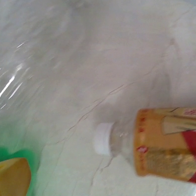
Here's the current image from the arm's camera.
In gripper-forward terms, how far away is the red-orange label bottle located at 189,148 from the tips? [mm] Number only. 36
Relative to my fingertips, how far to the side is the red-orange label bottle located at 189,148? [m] 0.044 to the right
